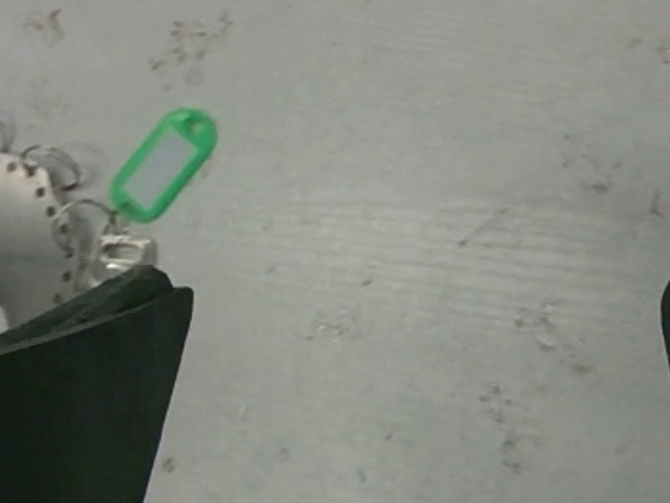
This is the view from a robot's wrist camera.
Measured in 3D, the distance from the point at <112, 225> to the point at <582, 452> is 19.4 cm.
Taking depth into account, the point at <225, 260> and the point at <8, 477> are 22.2 cm apart.
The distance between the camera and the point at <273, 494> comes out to 29.8 cm.
